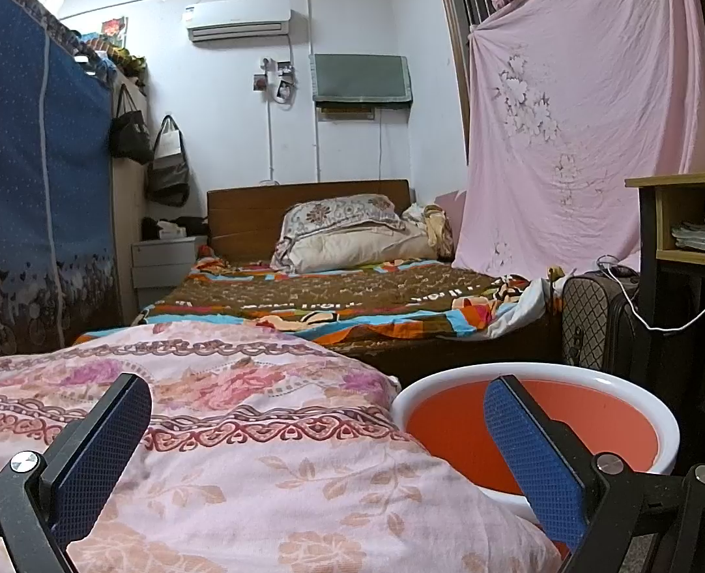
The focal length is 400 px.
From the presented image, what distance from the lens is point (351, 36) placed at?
264.3 cm

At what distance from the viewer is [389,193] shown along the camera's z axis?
2.764m

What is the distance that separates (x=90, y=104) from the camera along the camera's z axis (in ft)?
4.695

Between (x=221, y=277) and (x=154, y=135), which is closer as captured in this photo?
(x=221, y=277)

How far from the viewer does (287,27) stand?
2457 millimetres

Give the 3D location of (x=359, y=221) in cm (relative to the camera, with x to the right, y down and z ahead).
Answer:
(4.1, -36.5, 226.9)

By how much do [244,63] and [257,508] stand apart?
3005mm

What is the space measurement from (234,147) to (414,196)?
1332 millimetres

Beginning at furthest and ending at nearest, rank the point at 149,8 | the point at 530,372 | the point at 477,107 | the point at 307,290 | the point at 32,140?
the point at 149,8 → the point at 477,107 → the point at 307,290 → the point at 32,140 → the point at 530,372

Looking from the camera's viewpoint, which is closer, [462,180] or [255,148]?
[462,180]

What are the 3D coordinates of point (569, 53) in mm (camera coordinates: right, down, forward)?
(802, -804, 1103)

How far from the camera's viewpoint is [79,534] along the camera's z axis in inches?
2.32

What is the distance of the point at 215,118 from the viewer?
2.546 m

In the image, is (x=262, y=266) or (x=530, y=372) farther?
(x=262, y=266)

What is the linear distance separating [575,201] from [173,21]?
116.54 inches

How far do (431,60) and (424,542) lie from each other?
264.8 cm

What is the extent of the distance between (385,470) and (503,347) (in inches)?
29.05

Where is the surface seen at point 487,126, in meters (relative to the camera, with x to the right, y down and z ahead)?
(0.658, -0.745, 1.727)

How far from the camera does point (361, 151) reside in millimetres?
2774

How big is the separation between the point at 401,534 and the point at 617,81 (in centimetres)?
133.0

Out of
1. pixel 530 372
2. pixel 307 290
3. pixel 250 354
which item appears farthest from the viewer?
pixel 307 290

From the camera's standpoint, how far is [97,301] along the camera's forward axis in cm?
152.3

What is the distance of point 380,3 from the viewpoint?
8.666 ft
